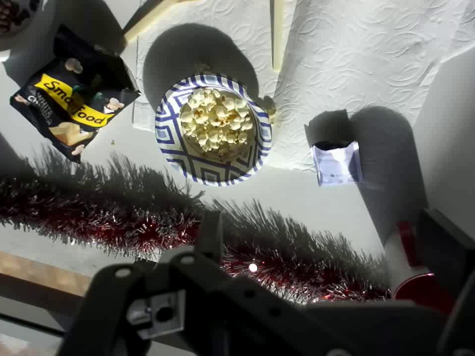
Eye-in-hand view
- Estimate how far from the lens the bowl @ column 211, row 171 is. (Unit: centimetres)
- roughly 49.9 cm
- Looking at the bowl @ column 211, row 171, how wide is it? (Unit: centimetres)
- roughly 14.9 cm
